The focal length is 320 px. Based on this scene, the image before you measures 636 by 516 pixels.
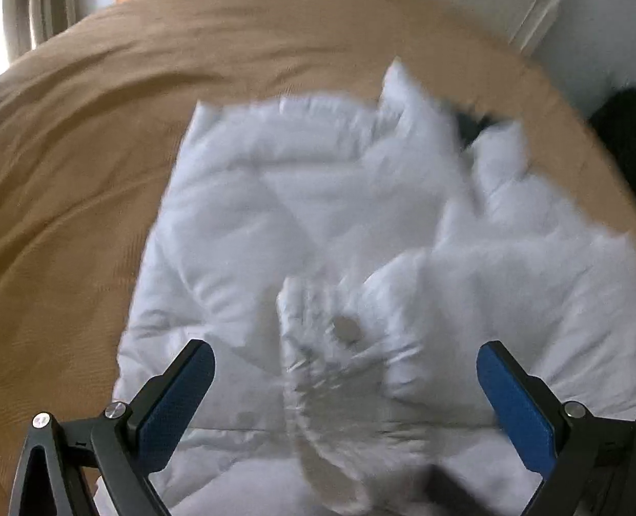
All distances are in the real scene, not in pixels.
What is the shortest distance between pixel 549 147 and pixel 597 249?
26.6 centimetres

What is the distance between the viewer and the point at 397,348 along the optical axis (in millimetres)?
150

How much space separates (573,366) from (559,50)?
6.332ft

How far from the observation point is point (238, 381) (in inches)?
5.36

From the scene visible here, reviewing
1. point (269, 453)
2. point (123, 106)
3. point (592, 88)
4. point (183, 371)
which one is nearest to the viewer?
point (183, 371)

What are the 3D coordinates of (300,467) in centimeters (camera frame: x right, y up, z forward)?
(-1.0, -9.4, 12.0)

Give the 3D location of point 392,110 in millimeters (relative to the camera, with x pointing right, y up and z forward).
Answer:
(78, 159, 309)

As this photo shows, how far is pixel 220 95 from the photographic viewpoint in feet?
0.919

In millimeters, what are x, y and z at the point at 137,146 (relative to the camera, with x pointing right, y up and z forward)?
(-152, 91, 221)

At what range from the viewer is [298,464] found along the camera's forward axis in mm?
122

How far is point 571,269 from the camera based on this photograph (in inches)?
7.93

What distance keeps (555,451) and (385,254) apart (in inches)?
5.54

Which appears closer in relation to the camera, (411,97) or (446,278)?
(446,278)

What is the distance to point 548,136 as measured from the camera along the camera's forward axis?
1.419ft

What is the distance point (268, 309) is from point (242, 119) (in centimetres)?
14.2

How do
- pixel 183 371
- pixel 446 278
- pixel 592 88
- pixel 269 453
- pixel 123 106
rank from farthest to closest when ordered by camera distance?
1. pixel 592 88
2. pixel 123 106
3. pixel 446 278
4. pixel 269 453
5. pixel 183 371

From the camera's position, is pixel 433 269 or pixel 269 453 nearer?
pixel 269 453

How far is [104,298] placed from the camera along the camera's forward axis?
0.159m

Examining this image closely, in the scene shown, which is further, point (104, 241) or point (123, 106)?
point (123, 106)

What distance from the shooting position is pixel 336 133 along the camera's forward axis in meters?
0.233

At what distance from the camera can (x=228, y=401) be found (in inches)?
5.18

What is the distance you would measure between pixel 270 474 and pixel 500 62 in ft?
3.438

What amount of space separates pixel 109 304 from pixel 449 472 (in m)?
0.208
